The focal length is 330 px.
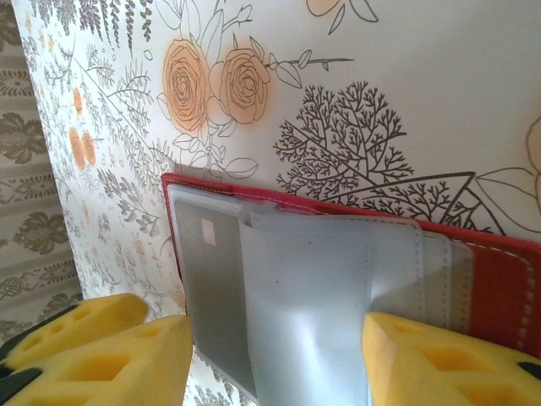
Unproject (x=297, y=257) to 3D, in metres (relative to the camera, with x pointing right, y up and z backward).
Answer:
(0.007, -0.016, -0.095)

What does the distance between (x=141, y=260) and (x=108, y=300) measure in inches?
2.95

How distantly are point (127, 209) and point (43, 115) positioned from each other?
238 millimetres

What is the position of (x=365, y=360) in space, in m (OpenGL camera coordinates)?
(0.026, -0.044, -0.091)

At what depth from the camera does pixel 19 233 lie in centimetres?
47.6

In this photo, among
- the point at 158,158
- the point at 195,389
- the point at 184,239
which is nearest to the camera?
the point at 184,239

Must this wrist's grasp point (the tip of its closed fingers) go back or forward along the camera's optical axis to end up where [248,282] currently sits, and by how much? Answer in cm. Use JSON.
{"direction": "forward", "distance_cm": 2.1}

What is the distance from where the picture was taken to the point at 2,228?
1.510ft

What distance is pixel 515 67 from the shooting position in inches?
2.42

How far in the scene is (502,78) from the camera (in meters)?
0.063

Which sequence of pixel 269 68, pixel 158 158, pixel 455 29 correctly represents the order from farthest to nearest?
pixel 158 158, pixel 269 68, pixel 455 29

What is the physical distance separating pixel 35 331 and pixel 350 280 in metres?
0.169

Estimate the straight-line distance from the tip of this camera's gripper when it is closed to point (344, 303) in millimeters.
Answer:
20

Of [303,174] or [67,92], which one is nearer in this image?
[303,174]

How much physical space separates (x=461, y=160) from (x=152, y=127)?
155mm

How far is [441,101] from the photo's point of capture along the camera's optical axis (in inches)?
2.84

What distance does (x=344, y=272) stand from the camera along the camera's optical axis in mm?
91

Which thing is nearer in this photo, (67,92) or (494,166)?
(494,166)

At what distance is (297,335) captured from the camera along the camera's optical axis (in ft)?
0.338

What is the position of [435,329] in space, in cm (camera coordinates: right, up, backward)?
(3.8, -3.0, -7.7)

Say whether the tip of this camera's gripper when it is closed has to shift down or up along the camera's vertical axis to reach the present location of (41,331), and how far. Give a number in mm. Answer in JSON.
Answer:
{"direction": "down", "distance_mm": 30}

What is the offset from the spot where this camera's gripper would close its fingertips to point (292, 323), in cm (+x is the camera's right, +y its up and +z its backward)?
(0.5, -0.2, -0.9)

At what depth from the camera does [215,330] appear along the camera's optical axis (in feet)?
0.543

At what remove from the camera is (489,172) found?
69 millimetres

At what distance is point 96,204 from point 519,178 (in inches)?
12.48

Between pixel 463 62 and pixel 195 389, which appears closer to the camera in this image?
pixel 463 62
